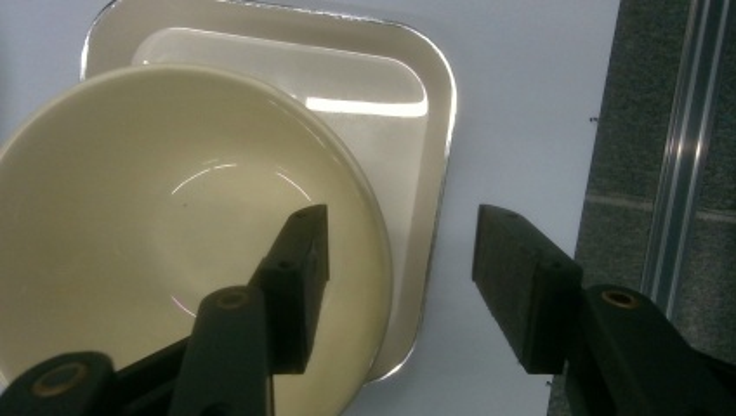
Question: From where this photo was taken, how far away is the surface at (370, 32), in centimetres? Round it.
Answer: about 16 centimetres

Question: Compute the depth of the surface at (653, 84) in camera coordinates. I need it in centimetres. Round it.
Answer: about 81 centimetres

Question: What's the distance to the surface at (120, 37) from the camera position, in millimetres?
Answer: about 165 millimetres

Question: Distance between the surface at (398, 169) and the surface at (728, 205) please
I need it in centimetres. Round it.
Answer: about 101 centimetres

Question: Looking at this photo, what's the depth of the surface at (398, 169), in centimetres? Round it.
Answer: about 17 centimetres

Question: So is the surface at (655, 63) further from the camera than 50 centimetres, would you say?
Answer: yes

